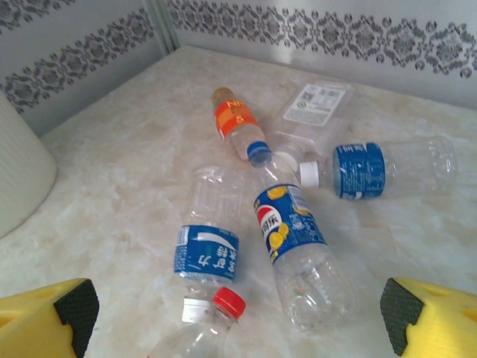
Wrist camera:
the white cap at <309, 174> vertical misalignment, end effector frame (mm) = down: 68
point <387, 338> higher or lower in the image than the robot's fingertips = lower
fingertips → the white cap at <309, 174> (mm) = 262
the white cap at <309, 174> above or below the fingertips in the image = above
